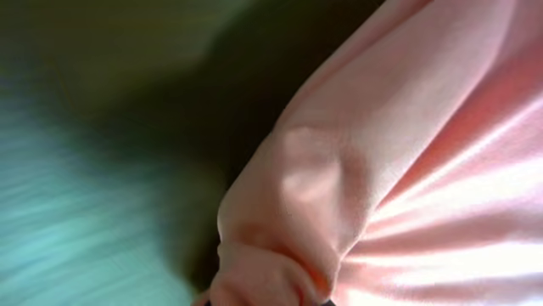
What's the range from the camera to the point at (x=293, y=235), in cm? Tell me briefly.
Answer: The point at (x=293, y=235) sits about 10.7 centimeters away.
